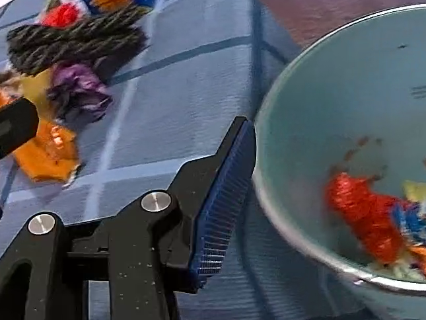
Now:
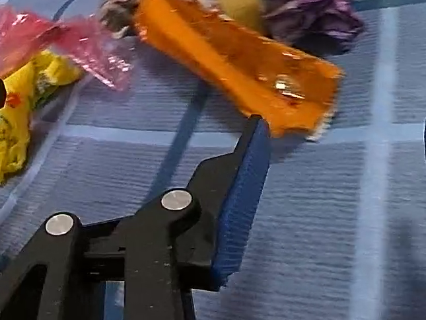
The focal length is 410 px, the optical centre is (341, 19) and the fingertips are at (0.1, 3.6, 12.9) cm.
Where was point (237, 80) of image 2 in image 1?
[27, 149]
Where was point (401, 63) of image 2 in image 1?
[128, 122]
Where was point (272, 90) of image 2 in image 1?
[46, 154]
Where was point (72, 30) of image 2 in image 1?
out of view
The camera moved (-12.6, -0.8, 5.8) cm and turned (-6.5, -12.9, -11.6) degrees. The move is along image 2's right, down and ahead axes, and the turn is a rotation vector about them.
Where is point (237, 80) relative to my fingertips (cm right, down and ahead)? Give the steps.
Same point in image 1: (27, 149)
Lens distortion: too large to triangulate
Depth ≈ 19.4 cm
Right of the camera ≈ -5.1 cm
Down from the camera ≈ 3.0 cm
From the fingertips = (right, down, depth) - fingertips = (-5.1, 3.0, 19.4) - (0.1, 3.6, 12.9) = (-5.2, -0.6, 6.5) cm
Between the fingers? no
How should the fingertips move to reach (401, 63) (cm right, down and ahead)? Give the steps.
Same point in image 1: (128, 122)
Lens distortion: too large to triangulate
Depth ≈ 21.4 cm
Right of the camera = (x - centre x) × depth / focal length = (401 - 341) × 21.4 / 410 = 3.1 cm
Down from the camera = (y - centre y) × depth / focal length = (63 - 19) × 21.4 / 410 = 2.3 cm
From the fingertips = (right, down, depth) - fingertips = (3.1, 2.3, 21.4) - (0.1, 3.6, 12.9) = (3.0, -1.3, 8.5) cm
Between the fingers? no
